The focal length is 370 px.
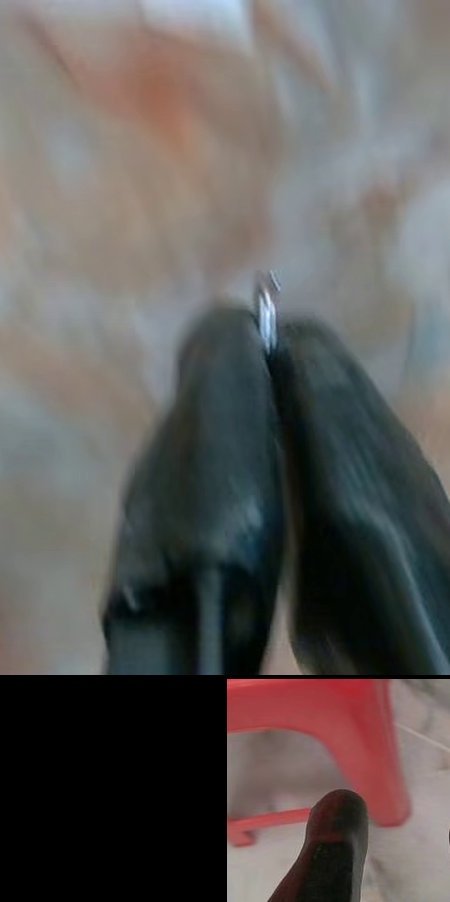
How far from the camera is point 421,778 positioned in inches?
26.42

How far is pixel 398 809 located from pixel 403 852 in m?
0.113

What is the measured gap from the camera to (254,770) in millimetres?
739

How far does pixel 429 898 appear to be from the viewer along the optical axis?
2.019 ft

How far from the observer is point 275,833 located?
0.691 metres

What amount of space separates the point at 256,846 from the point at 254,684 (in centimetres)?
48.8

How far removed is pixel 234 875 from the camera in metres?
0.685

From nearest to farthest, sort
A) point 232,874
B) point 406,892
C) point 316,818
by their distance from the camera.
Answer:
point 316,818
point 406,892
point 232,874

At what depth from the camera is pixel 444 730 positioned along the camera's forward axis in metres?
0.688

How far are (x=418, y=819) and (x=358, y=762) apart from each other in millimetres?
315

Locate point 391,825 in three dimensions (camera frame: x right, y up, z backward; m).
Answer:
(0.094, -0.062, -0.640)

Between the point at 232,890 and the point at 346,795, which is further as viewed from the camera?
the point at 232,890

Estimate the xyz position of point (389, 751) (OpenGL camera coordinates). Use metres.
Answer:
(0.056, 0.043, -0.408)

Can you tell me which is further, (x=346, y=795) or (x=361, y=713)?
(x=361, y=713)

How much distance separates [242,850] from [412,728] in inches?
15.38

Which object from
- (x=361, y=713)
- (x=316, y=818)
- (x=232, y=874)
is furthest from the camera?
(x=232, y=874)

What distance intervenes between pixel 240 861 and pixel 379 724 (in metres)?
0.449

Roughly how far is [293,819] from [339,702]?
32.2cm

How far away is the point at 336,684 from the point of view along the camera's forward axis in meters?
0.257

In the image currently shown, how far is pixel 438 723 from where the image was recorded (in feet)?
2.274

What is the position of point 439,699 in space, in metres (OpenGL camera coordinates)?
(0.197, 0.178, -0.706)

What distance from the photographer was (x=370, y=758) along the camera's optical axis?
1.240 ft

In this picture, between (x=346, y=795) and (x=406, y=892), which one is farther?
(x=406, y=892)
